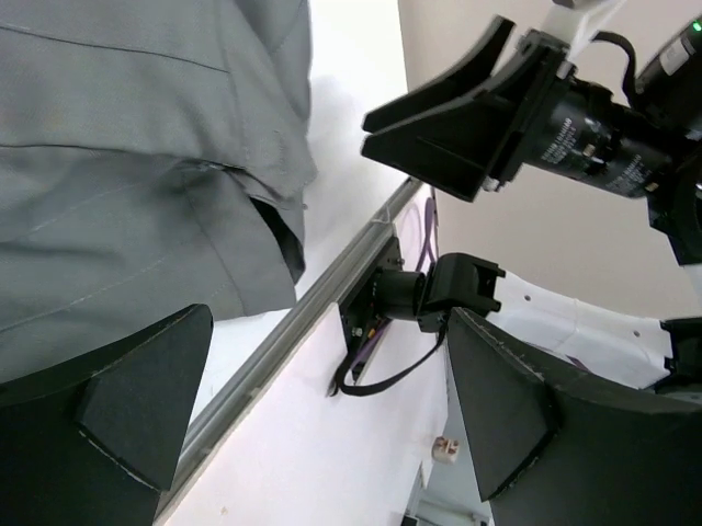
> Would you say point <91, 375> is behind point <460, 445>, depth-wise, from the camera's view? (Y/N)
N
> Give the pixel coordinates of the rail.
<280, 345>
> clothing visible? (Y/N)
Y
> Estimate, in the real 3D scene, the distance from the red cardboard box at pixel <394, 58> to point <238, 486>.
No red cardboard box visible
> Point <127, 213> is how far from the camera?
Around 20.3 centimeters
